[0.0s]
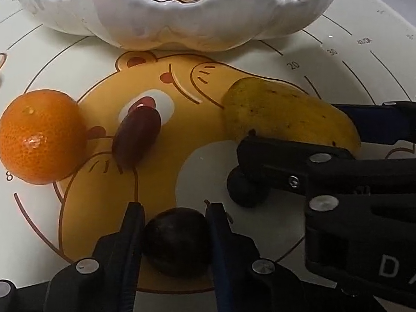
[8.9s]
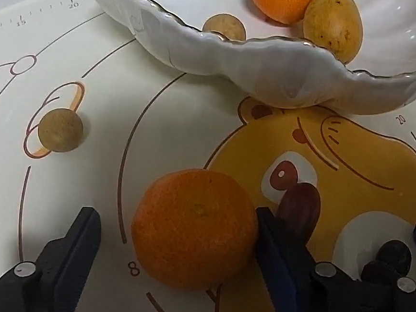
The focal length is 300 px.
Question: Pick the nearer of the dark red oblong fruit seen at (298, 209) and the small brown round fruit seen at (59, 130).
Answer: the dark red oblong fruit

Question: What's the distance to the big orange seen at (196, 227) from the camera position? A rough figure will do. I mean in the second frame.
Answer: ~0.09 m

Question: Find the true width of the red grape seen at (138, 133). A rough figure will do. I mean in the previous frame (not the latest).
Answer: ~0.02 m

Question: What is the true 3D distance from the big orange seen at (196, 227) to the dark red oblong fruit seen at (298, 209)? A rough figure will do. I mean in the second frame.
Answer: ~0.05 m

